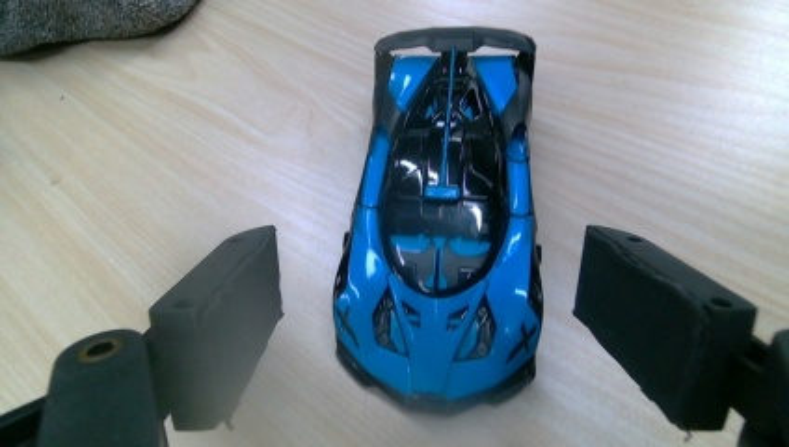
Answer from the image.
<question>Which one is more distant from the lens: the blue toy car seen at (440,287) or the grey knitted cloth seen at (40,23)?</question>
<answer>the grey knitted cloth</answer>
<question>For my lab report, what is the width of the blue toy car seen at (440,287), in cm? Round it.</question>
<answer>around 6cm</answer>
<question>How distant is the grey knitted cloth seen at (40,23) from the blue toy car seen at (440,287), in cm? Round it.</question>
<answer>around 29cm</answer>
